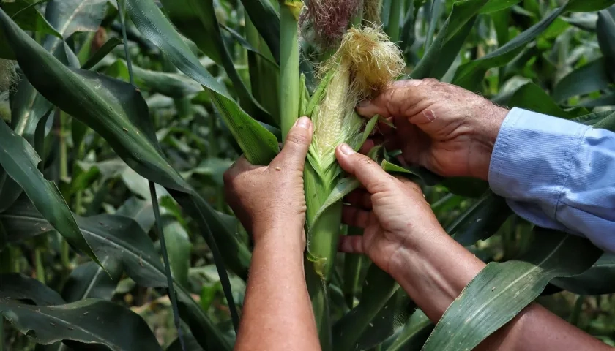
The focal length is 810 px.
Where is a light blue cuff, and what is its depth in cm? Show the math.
Position in the image: (534, 163)
Endpoints: (527, 219), (540, 113)
Span in pixels = sqrt((540 - 527)^2 + (219 - 113)^2) = 107 px
Actual span ≈ 12.1 cm
Distance = focal length * actual span / span in pixels = 810 * 12.1 / 107 = 91.6 cm
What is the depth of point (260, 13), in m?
1.01
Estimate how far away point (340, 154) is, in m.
0.95
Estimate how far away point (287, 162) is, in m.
0.92
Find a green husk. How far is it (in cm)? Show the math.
Position in the image: (339, 128)
Endpoints: (317, 273), (367, 27)
Span in pixels = sqrt((367 - 317)^2 + (273 - 27)^2) = 251 px
Actual span ≈ 29.9 cm
Distance = focal length * actual span / span in pixels = 810 * 29.9 / 251 = 96.5 cm
